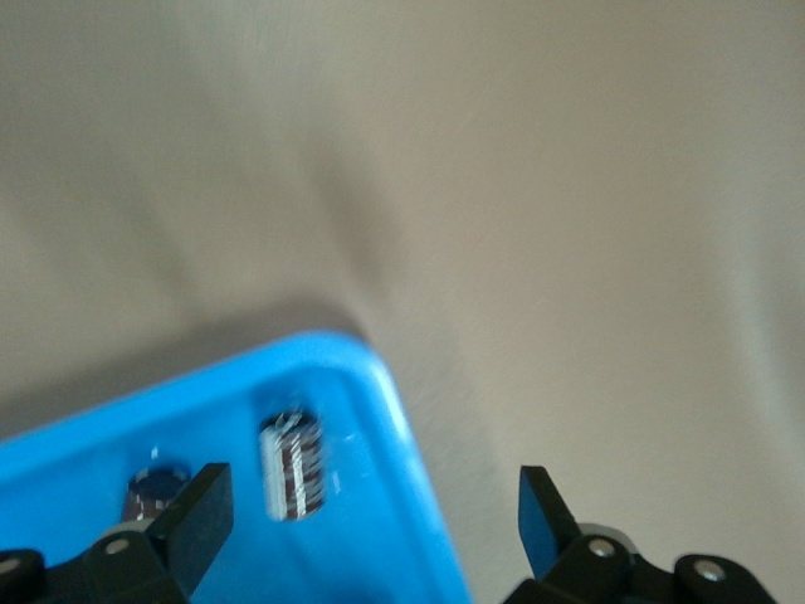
Question: Are the gripper and the electrolytic capacitor at x=292, y=433 aligned to within 0.03 m?
Answer: no

Question: How far does the camera sit from the electrolytic capacitor at x=292, y=433? [meters] Leave out the unit.
Answer: 0.239

